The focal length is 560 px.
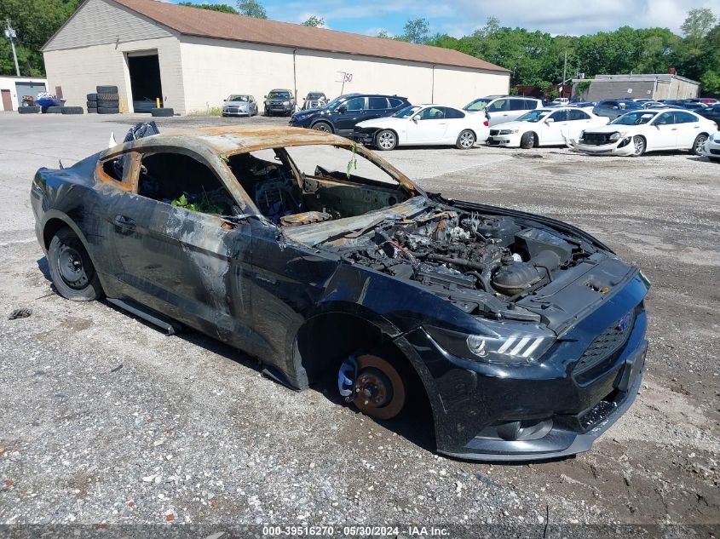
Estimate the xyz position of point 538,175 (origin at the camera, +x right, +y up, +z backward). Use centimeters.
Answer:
(430, 226, -1354)

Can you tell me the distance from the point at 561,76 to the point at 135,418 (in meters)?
80.6

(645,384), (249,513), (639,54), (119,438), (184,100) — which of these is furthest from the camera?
(639,54)

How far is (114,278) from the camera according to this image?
4.48 m

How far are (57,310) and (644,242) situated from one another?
22.9ft

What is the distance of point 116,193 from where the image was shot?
4344 mm

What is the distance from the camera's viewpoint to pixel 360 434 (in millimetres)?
3270

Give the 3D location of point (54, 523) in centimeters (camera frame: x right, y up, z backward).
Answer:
(-141, -117, -258)

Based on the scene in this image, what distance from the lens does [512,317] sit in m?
2.78

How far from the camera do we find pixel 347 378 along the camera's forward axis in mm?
3396

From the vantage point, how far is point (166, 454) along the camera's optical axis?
3084 mm

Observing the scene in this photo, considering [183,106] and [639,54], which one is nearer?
[183,106]

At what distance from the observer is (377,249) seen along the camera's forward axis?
347 cm

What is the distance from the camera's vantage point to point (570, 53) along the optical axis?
75.7 meters

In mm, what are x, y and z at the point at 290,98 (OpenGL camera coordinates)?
(-4231, 10499, -34406)

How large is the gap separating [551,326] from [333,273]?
1.17m

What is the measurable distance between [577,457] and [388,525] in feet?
3.88

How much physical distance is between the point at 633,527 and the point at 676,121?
18.6m

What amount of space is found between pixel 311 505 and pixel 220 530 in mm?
434

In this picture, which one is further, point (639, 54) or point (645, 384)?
point (639, 54)

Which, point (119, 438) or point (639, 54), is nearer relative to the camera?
point (119, 438)

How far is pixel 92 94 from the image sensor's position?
37.4 m

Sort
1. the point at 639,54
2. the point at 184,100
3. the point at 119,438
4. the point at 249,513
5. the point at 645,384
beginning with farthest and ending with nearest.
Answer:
the point at 639,54
the point at 184,100
the point at 645,384
the point at 119,438
the point at 249,513
